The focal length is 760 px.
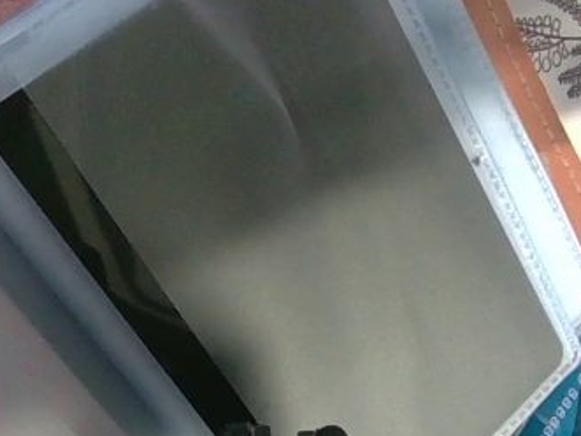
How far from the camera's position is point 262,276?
104mm

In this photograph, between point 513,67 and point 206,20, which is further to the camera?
point 513,67

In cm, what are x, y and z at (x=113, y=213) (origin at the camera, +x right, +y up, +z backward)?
(-2.2, 0.1, -9.4)

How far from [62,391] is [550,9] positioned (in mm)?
104

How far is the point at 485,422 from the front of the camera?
0.417 feet

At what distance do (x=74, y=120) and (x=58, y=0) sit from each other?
16 mm

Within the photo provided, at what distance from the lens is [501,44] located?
5.02 inches

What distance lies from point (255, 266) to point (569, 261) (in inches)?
2.39

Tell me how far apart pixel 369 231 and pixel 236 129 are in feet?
0.085

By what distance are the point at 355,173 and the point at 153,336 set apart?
36 millimetres

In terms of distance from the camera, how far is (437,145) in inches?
4.55

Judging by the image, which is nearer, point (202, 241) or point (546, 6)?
point (202, 241)

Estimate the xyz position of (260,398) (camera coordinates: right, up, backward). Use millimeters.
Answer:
(-4, -25, -108)

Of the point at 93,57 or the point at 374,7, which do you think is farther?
the point at 374,7

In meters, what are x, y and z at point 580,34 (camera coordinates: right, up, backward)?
(0.054, 0.034, -0.140)

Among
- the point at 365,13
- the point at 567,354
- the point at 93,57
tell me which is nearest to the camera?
the point at 93,57

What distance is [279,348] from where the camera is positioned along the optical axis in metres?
0.107

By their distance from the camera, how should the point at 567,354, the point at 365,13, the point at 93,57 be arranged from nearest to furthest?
the point at 93,57, the point at 365,13, the point at 567,354

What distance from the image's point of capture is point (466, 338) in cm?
12.2

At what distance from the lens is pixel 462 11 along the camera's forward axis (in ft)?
0.376

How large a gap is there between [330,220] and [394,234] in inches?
0.43

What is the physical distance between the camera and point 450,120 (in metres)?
0.116

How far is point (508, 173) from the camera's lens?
0.398 feet
